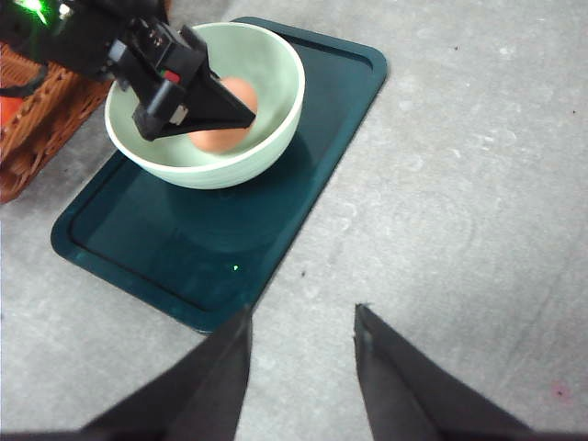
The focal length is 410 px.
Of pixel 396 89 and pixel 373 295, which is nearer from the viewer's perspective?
pixel 373 295

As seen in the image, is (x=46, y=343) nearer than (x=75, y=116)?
Yes

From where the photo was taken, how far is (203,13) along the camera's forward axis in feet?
1.360

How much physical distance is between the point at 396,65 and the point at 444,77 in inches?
1.61

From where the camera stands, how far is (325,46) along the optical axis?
14.34 inches

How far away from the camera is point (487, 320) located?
24.8 centimetres

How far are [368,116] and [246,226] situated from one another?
0.133m

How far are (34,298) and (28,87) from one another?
14.6 cm

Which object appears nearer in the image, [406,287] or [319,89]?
[406,287]

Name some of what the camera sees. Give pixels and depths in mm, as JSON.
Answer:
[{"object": "bowl", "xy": [267, 64], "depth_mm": 307}, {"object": "tray", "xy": [185, 249], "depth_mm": 287}, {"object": "egg", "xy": [213, 141], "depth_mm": 303}]

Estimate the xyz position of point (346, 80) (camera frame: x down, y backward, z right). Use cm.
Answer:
(-11.6, -34.7, 3.7)

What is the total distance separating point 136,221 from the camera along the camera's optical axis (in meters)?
0.301

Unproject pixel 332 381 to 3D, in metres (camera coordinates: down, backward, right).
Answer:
(0.094, -0.241, 0.017)

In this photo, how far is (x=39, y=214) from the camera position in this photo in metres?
0.317

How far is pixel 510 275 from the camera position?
10.22 inches

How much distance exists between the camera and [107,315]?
0.273 metres

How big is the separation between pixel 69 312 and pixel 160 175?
0.365 feet

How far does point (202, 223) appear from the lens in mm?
295
